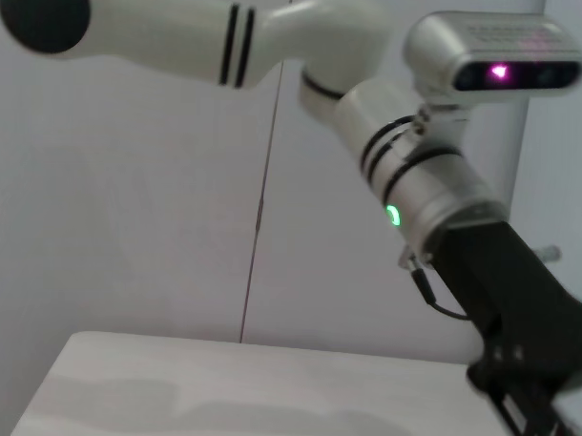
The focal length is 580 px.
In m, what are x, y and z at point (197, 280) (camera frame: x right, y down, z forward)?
(-0.128, 0.086, 0.788)

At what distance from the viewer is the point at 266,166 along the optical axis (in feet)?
2.590

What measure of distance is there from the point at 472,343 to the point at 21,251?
655 millimetres

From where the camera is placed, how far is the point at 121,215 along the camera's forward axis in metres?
0.756

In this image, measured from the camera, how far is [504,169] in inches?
33.96

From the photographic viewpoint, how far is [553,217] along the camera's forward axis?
2.558 feet

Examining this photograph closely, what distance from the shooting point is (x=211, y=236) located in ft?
2.574

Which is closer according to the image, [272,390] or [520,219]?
[272,390]

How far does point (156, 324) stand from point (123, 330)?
0.142ft

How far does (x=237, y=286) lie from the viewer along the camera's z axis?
2.628 ft

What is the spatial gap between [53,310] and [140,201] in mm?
179

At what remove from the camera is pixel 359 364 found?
802 millimetres

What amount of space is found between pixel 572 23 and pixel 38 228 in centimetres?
74.7

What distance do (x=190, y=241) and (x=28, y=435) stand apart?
0.345 meters

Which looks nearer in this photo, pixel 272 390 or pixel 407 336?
pixel 272 390

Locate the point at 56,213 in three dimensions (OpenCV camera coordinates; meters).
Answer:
(-0.297, -0.006, 0.739)

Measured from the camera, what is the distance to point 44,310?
2.466 feet

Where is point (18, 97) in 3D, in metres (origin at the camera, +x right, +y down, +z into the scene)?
(-0.330, -0.146, 0.711)

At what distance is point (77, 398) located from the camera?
561 mm

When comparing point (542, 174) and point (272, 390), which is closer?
point (272, 390)

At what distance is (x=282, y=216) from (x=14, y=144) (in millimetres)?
349
